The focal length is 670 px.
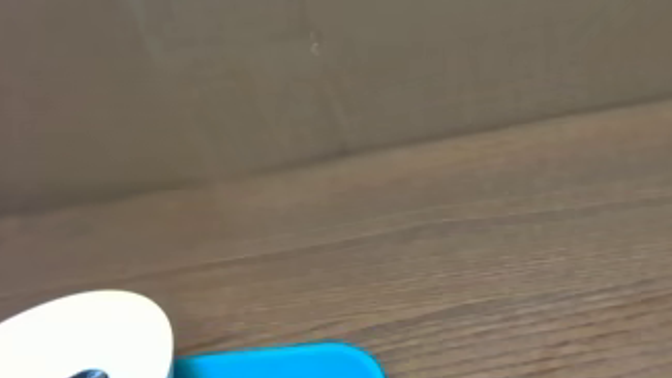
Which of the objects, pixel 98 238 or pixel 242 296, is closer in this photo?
pixel 242 296

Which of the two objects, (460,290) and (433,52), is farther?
(433,52)

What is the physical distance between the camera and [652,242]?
0.40 m

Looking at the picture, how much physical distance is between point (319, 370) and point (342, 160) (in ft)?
1.02

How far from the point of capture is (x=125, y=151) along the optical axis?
0.71 m

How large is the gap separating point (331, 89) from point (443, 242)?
0.22 m

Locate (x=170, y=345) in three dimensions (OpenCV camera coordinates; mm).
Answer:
(-89, 86, 391)

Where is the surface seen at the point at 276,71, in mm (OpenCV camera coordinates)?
(-53, -109, 629)

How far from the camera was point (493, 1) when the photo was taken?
55.1cm

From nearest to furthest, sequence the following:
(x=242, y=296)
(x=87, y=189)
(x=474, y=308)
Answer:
(x=474, y=308) → (x=242, y=296) → (x=87, y=189)

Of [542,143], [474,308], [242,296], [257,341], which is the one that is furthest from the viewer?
[542,143]

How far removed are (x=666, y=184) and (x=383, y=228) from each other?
8.29 inches

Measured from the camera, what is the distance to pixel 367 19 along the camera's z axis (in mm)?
585

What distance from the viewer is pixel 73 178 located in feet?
2.45

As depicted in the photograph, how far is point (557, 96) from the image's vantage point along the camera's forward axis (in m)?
0.58

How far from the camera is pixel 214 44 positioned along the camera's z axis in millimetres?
628

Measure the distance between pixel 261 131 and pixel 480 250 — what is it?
0.958ft

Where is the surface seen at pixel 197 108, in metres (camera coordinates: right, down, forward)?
(-0.130, -0.078, 0.669)

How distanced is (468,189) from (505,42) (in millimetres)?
139

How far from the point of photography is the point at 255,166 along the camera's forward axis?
0.69 metres

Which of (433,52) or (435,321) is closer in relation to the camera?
(435,321)

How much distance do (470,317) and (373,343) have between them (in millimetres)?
59

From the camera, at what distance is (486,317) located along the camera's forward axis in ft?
1.27
